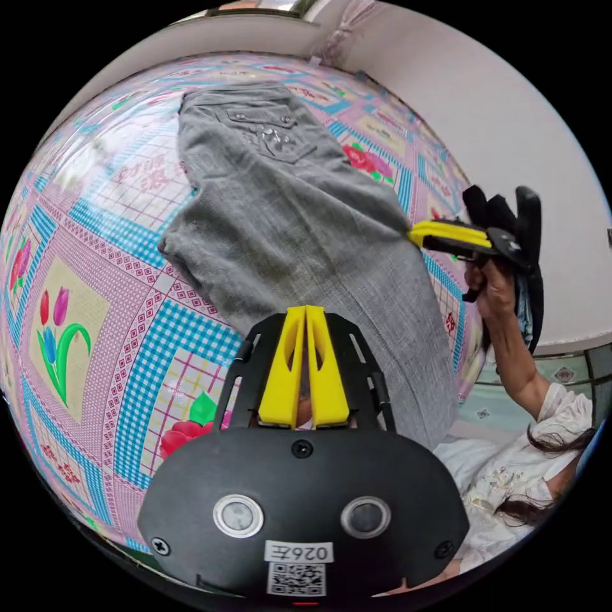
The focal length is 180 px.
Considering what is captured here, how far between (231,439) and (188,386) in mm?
123

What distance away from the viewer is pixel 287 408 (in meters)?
0.064

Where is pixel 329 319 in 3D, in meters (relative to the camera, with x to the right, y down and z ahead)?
(0.012, 0.004, 0.110)

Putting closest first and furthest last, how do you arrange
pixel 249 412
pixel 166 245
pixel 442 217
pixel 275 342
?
1. pixel 249 412
2. pixel 275 342
3. pixel 166 245
4. pixel 442 217

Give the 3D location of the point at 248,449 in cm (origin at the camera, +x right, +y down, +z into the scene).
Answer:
(-1.9, 4.3, 4.4)

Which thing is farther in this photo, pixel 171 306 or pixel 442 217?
pixel 442 217

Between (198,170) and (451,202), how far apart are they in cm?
65.6

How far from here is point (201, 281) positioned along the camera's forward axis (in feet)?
0.461

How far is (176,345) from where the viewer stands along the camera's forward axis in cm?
13.4

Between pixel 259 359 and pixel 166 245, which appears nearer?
pixel 259 359

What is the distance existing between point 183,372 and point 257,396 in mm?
114

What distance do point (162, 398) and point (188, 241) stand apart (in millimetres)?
149

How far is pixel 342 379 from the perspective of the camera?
7.6 centimetres

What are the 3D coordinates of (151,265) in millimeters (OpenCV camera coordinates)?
(-156, -47, 132)

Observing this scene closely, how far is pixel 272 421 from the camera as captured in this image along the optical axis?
0.061 m

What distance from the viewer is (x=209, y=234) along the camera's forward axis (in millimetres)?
151

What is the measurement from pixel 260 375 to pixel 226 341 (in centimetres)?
9.2

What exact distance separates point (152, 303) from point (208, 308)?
0.058m

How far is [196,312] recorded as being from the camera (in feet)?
0.474

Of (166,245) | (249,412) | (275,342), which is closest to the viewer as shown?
(249,412)

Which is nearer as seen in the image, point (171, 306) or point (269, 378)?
point (269, 378)

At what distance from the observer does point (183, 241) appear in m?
0.136

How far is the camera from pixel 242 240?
15.7 cm
